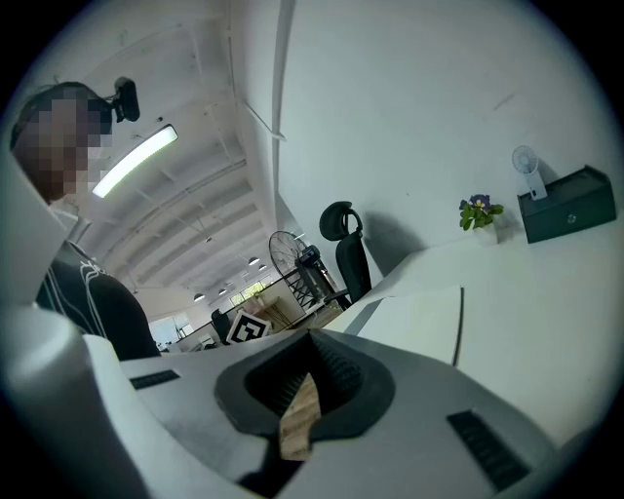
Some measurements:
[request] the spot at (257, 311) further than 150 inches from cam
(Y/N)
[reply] N
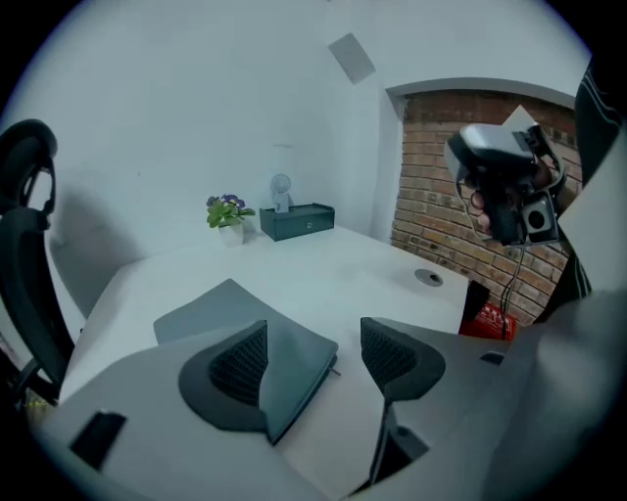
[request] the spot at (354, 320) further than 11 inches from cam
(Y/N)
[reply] N
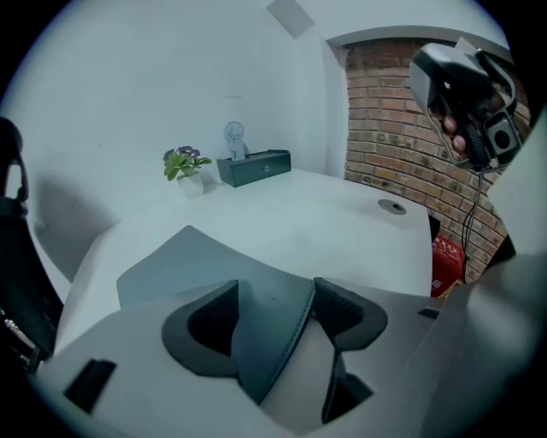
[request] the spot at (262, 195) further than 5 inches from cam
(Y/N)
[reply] Y
